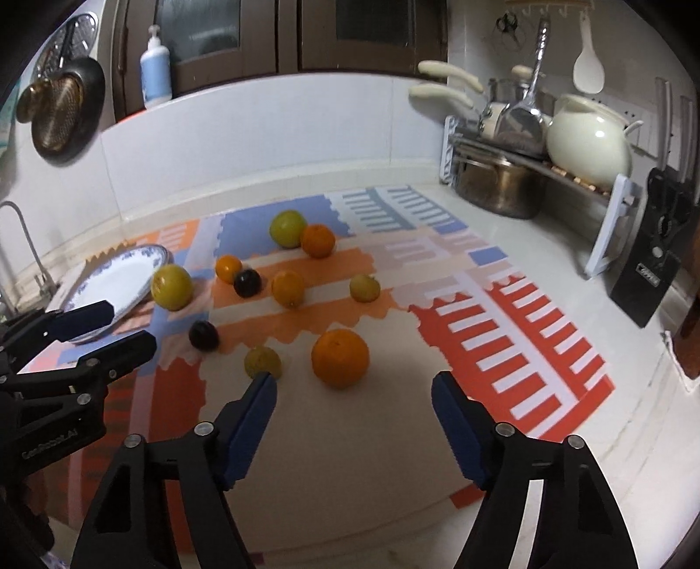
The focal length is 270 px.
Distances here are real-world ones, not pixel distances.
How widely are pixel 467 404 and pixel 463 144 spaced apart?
0.53 metres

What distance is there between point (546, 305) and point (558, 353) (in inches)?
2.69

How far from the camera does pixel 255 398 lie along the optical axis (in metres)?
0.09

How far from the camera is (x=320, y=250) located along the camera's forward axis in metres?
0.30

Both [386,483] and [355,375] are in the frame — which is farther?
[355,375]

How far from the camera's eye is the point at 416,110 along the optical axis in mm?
449

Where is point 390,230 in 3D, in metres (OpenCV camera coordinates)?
(0.050, -0.099, 0.368)

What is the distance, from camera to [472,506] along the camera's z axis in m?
0.11

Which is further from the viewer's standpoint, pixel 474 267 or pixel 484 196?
pixel 484 196

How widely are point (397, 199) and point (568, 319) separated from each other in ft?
1.14

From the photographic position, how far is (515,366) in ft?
0.63

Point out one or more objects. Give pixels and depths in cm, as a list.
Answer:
- bench (582,306): 24.4 cm

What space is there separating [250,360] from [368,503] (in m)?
0.12

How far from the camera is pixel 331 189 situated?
0.50 metres

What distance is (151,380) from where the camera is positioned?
0.581ft

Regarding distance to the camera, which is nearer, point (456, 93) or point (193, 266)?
point (193, 266)

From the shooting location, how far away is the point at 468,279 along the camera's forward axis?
0.922 ft

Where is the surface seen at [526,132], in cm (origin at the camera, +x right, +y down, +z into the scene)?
(28.8, -28.2, 31.7)
